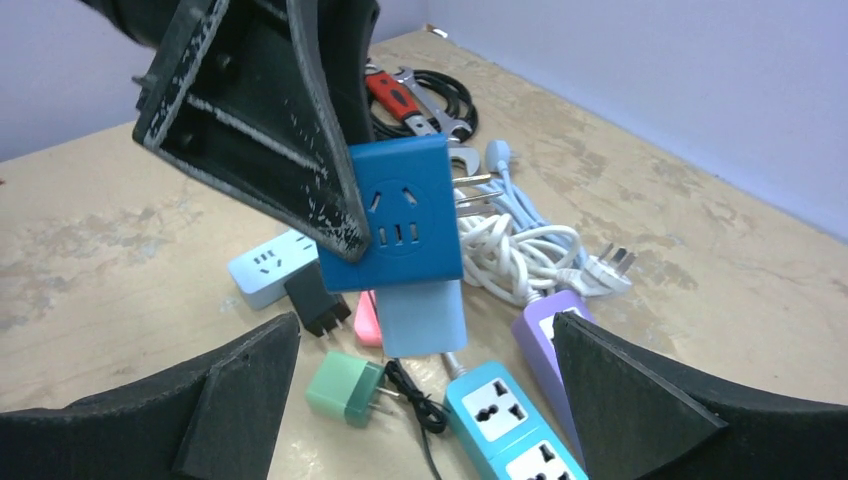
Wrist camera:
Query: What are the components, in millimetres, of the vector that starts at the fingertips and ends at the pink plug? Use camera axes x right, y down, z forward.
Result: -51, 37, 200
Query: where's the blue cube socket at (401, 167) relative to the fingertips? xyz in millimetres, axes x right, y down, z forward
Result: -10, -56, 17
